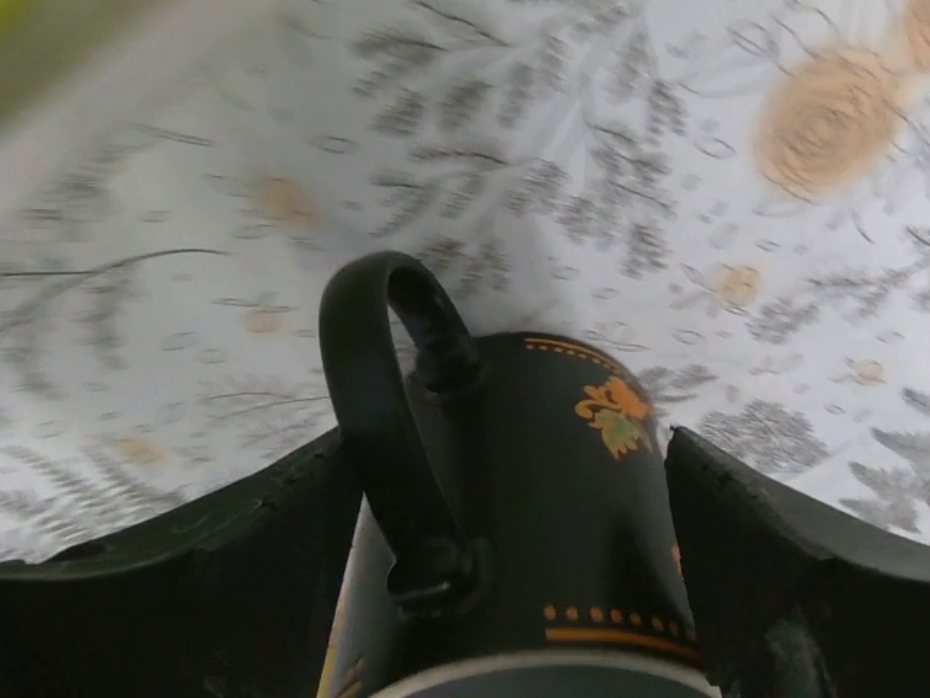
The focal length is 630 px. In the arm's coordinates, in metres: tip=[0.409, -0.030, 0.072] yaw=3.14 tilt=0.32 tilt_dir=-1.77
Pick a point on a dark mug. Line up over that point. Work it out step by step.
Dark mug: at (516, 596)
Going straight down, the gripper lands at: (502, 310)
Error right in the image ≈ -0.001 m
Error up in the image ≈ -0.011 m
Image right, in the arm's axes = (cos(yaw), sin(yaw)) = (cos(3.14), sin(3.14)) = (-1.000, 0.002)
Image up, in the arm's axes = (-sin(yaw), cos(yaw)) = (-0.002, -1.000)
Move = error right · image right + error up · image up = -0.001 · (-1.000, 0.002) + (-0.011) · (-0.002, -1.000) = (0.001, 0.011) m
Goal = tip + move = (0.409, -0.030) + (0.001, 0.011) = (0.410, -0.019) m
Length of the move = √(0.001² + 0.011²) = 0.011 m
Lined up before the move (within 0.02 m)? 0.011 < 0.02, so yes
